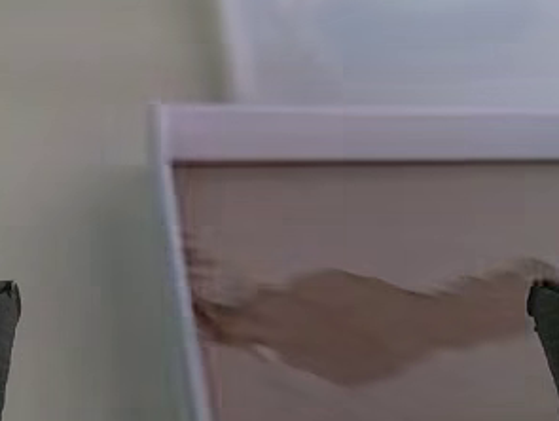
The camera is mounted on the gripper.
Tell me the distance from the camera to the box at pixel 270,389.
Approximately 17.3 cm

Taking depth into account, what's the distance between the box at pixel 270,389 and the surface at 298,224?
Approximately 5.0 cm

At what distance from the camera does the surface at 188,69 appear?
Approximately 23.2 cm

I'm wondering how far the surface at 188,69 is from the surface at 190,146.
Approximately 3.5 cm

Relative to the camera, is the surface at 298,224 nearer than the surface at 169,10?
Yes

